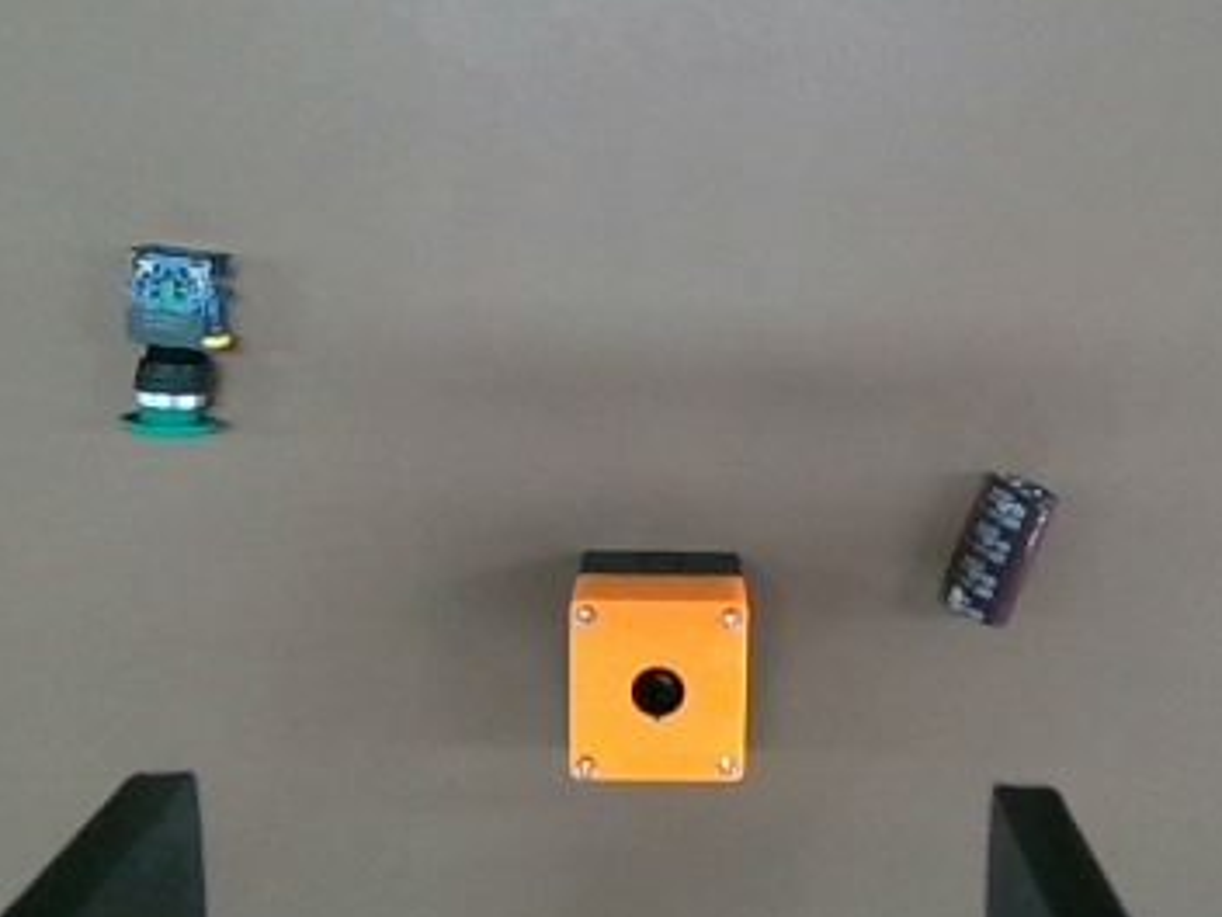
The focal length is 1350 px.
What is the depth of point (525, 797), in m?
0.618
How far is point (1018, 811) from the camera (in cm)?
14.1
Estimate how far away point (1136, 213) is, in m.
0.577
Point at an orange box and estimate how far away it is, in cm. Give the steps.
Pixel: (661, 620)
Endpoints: (657, 554), (657, 779)
Span in the image = 779 - 554 = 225 px
True span ~ 9.4 cm
Distance = focal length * true span / span in the image = 1350 * 9.4 / 225 = 56.4 cm
